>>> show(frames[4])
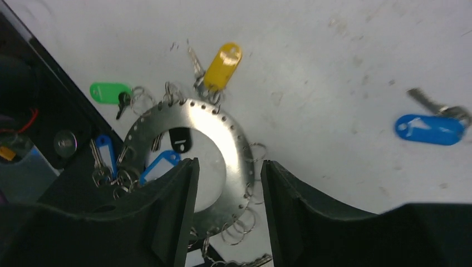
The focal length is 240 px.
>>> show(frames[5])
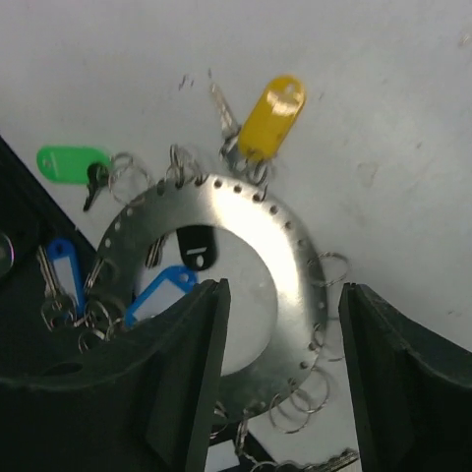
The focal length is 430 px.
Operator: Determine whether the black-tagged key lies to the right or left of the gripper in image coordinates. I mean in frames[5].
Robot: left
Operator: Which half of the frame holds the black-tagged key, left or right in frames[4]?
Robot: left
